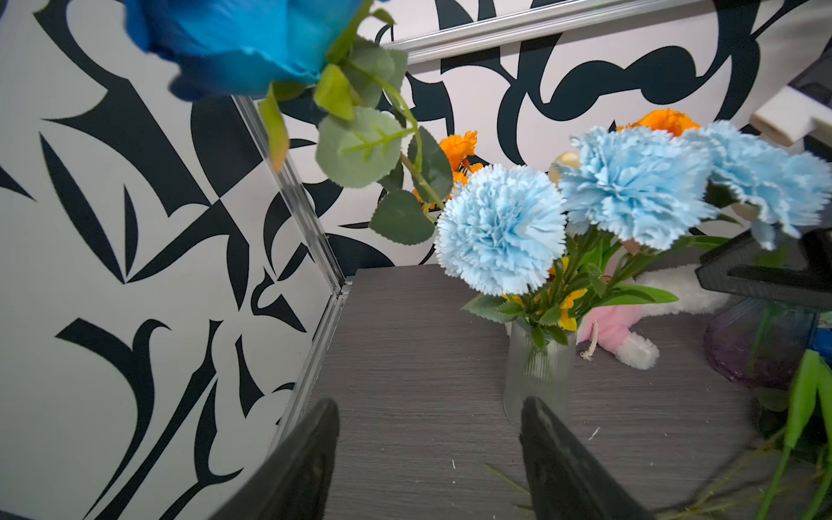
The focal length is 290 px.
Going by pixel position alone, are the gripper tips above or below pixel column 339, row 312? below
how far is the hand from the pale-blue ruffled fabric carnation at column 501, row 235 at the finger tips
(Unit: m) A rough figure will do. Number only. 0.08
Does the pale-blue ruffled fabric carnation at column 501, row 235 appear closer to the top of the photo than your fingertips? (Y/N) Y
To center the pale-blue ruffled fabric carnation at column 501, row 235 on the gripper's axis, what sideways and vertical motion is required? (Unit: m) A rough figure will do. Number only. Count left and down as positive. (-0.04, -0.03)
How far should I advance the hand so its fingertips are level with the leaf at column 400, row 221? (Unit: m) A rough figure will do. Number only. 0.07
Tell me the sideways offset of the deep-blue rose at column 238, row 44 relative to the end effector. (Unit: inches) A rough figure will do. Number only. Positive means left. +2
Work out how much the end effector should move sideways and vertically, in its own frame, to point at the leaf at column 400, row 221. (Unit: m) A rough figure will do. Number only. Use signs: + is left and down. (+0.01, -0.04)
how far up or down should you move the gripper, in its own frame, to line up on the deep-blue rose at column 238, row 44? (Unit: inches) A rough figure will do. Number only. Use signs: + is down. -4
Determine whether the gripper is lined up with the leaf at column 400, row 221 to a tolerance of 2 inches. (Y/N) Y
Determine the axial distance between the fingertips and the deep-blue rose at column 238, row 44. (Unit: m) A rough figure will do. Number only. 0.03
